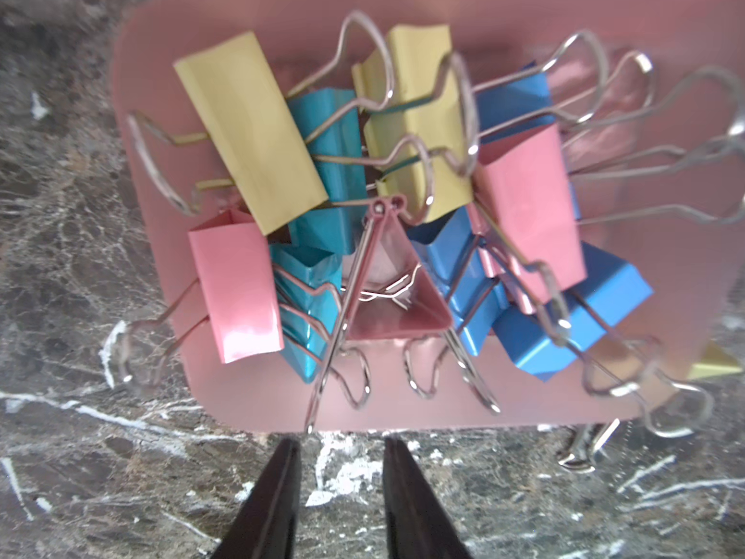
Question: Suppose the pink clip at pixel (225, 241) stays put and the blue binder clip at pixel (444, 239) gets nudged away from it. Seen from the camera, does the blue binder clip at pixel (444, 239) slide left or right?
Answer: right

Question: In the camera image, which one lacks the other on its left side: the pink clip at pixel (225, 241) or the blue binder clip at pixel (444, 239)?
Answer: the pink clip

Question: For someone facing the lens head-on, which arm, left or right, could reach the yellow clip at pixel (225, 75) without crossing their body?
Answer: right

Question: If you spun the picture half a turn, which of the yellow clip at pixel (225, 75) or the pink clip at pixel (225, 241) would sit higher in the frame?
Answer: the pink clip

